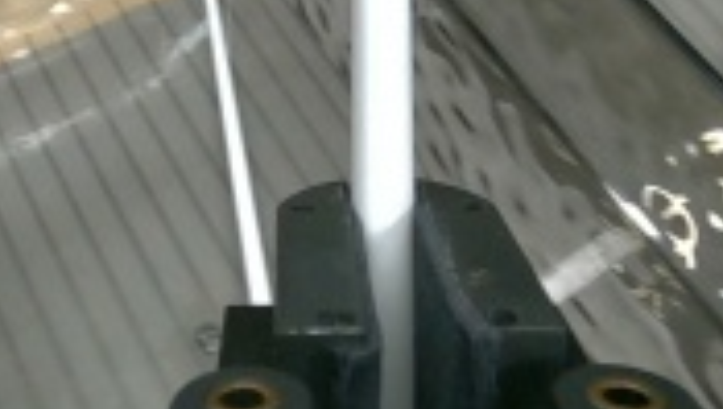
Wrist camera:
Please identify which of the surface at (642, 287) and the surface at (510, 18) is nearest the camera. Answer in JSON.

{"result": "surface at (642, 287)"}

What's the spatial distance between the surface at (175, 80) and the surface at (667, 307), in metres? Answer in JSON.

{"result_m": 0.159}

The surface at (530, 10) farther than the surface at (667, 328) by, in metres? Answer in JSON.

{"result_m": 0.057}

